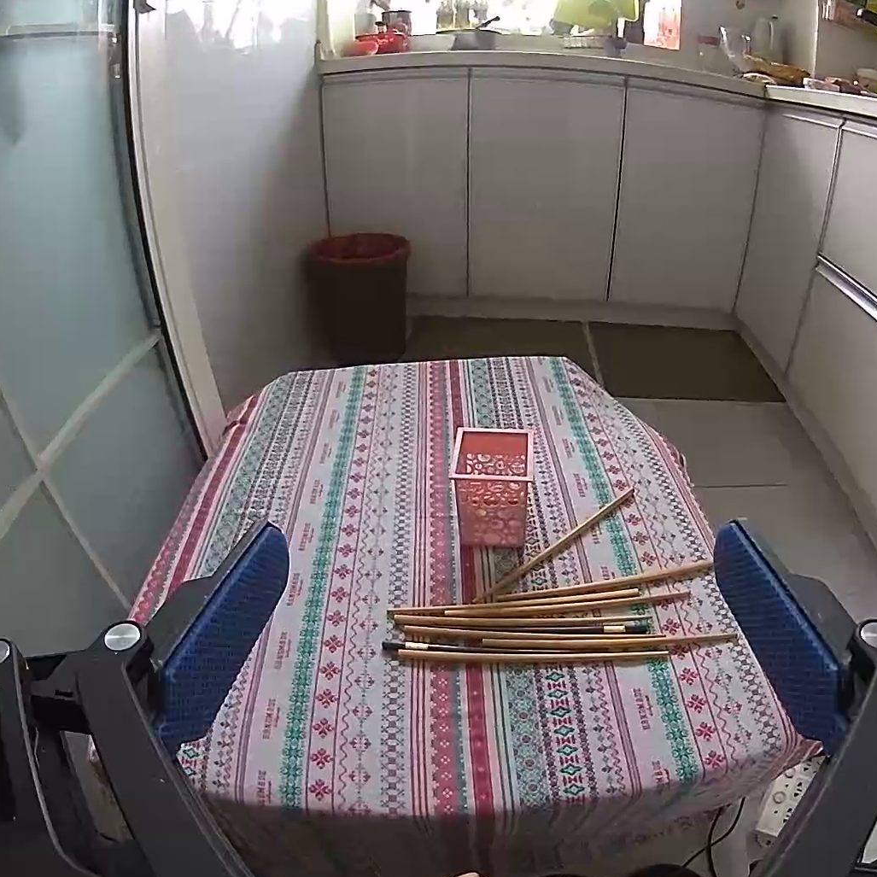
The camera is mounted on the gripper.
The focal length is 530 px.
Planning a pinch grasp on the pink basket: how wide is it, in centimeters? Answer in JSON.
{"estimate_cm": 6.9}
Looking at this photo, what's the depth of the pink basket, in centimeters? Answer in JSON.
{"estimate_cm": 54.5}
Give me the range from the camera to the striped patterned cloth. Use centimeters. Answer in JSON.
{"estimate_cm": 31.1}
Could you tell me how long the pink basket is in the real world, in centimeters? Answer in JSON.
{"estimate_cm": 12.2}
